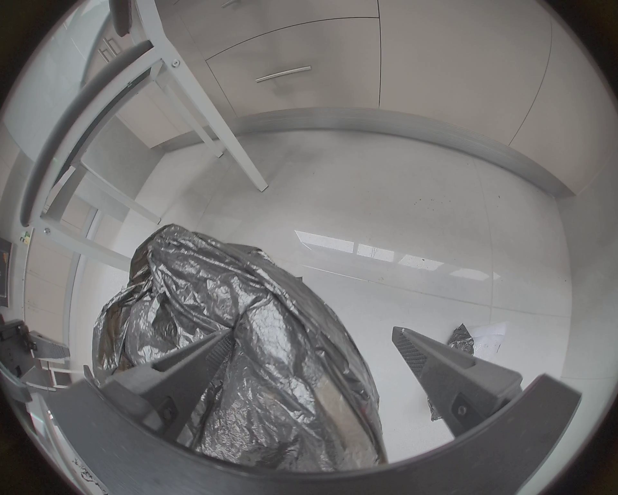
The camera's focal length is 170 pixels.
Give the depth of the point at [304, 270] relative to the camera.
34.4 centimeters

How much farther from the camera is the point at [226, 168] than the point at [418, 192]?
18.2 centimeters

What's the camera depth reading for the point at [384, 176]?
38.4 centimeters

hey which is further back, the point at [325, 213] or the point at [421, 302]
the point at [325, 213]

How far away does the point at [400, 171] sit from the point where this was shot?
37.9 centimeters

